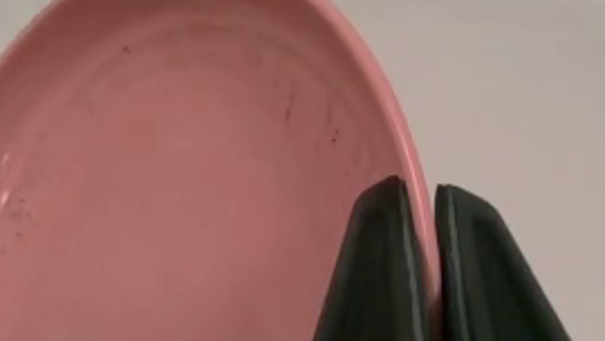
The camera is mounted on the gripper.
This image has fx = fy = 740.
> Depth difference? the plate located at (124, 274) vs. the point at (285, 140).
2.8 cm
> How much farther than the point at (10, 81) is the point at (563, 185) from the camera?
31.1 cm
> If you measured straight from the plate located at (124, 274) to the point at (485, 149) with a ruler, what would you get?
40.0 cm
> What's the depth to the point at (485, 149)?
55.0 cm
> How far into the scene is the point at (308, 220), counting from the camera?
16.1 cm
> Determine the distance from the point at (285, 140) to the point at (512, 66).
50.5 cm
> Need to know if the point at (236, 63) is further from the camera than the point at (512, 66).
No
